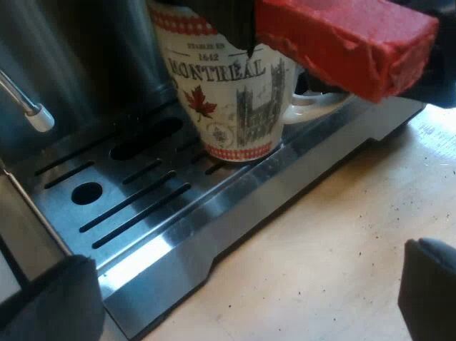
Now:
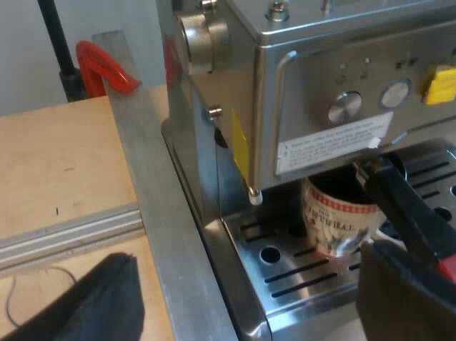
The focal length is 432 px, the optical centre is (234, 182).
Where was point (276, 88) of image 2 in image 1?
out of view
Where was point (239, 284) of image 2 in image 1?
[39, 249]
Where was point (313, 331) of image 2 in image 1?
[179, 278]
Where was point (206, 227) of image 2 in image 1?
out of view
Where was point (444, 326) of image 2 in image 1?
on the gripper
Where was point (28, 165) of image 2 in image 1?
out of view
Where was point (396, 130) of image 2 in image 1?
out of view
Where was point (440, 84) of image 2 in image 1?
out of view
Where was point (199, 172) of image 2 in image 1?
out of view
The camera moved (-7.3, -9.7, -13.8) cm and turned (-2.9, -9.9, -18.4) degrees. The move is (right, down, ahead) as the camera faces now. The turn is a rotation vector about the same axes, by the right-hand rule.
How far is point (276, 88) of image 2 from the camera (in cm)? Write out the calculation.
In image 1: out of view, so can't triangulate
Estimated depth ≈ 19.6 cm
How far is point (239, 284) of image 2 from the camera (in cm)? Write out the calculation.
In image 1: (39, 249)
Lens distortion: small
Corrected for the turn = (39, 249) rotated by (2.9, 9.9, 18.4) degrees = (116, 174)
Parallax in x = 116 - 239 = -123 px
Pixels from centre = 116 - 234 = -118 px
Depth = (focal length × move right - pixels from centre × move ahead) / parallax = (432 × (-7.3) - (-118) × (-13.8)) / (-123) = (-3153.6 - 1628.4) / (-123) = -4782 / (-123) = 38.9 cm
